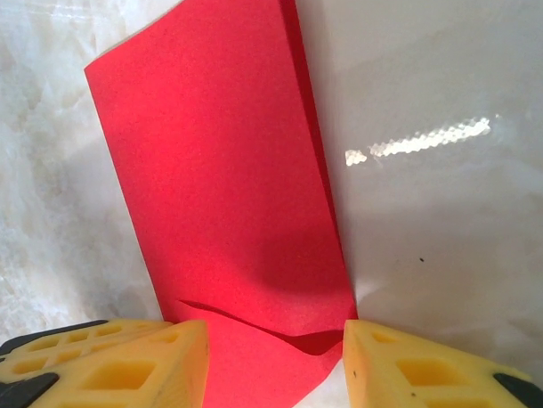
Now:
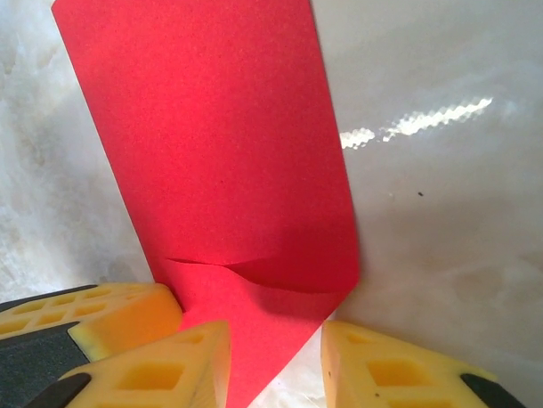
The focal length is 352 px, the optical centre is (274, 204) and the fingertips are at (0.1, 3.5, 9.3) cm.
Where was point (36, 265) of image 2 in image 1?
[42, 286]
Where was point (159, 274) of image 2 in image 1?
[168, 313]
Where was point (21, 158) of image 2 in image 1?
[37, 186]
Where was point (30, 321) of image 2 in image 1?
[48, 359]
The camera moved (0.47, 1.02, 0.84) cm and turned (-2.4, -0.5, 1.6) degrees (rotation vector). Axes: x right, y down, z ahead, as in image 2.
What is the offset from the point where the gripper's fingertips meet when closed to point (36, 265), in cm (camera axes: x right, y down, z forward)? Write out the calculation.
Same point in image 1: (42, 286)
Lens distortion: small
Corrected for the turn = (42, 286) rotated by (2.4, 0.5, -1.6) degrees = (51, 276)
Shift in x = 51 - 36 = 15 px
Pixels from centre = 51 - 274 = -223 px
Depth = (focal length * move right - pixels from centre * move ahead) / shift = (352 * 0.47 - (-223) * 0.84) / 15 = (165.44 - (-187.32)) / 15 = 352.76 / 15 = 23.5 cm
Right of the camera: about -16.2 cm
Down from the camera: about 4.1 cm
Offset = (right, down, depth) - fingertips = (-16.2, 4.1, 23.5) - (0.1, 3.5, 9.3) = (-16.3, 0.6, 14.2) cm
If I closed now, would that point be between the fingertips? no
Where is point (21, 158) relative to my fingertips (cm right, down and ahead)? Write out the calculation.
Same point in image 1: (37, 186)
Lens distortion: small
Corrected for the turn = (37, 186) rotated by (2.4, 0.5, -1.6) degrees = (40, 178)
Shift in y = 178 - 158 = 20 px
Pixels from centre = 178 - 204 = -26 px
Depth = (focal length * move down - pixels from centre * move ahead) / shift = (352 * 1.02 - (-26) * 0.84) / 20 = (359.04 - (-21.84)) / 20 = 380.88 / 20 = 19.0 cm
Right of the camera: about -13.8 cm
Down from the camera: about -2.5 cm
Offset = (right, down, depth) - fingertips = (-13.8, -2.5, 19.0) - (0.1, 3.5, 9.3) = (-13.9, -6.0, 9.7) cm
If I closed now, would that point be between the fingertips? no
